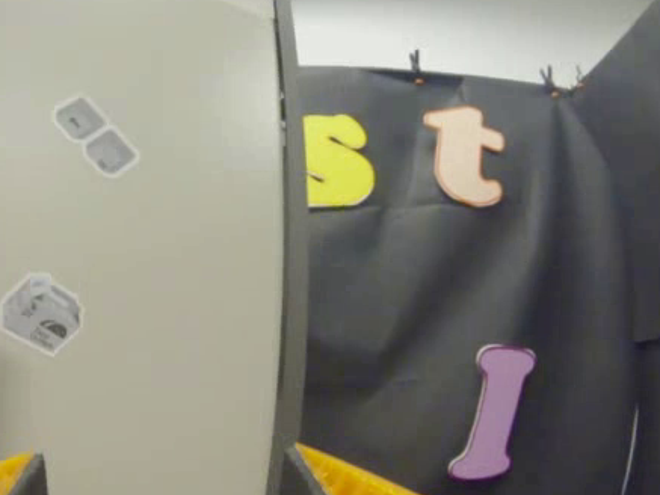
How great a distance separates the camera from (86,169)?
0.289 m

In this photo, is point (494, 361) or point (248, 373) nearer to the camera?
point (248, 373)

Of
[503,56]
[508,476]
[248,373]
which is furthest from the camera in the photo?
[503,56]

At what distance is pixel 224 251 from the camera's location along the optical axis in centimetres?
33.0

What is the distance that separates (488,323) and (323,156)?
0.482m

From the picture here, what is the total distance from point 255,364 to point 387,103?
855 millimetres

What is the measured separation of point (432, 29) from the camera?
1.150 metres

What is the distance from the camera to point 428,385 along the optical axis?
821 mm

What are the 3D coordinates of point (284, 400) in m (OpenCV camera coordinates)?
(-0.027, 0.120, 0.321)

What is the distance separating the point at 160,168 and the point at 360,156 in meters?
0.685

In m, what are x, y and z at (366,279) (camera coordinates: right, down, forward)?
(0.067, 0.065, 0.874)

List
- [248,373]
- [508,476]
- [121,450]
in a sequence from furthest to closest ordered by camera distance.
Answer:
1. [508,476]
2. [248,373]
3. [121,450]

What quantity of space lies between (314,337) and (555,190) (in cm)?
61.1

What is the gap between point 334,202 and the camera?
3.034ft

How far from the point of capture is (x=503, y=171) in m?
0.963

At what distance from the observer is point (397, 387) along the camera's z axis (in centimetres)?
82.0

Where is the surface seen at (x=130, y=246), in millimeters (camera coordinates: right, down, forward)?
(-129, -1, 294)

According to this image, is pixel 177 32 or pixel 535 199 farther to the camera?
pixel 535 199

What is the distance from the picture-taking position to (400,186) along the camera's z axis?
945 mm

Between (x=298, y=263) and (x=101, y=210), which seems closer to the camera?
(x=101, y=210)

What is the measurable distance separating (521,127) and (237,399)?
3.146ft

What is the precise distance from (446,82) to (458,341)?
645 millimetres

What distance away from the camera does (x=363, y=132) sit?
3.244ft
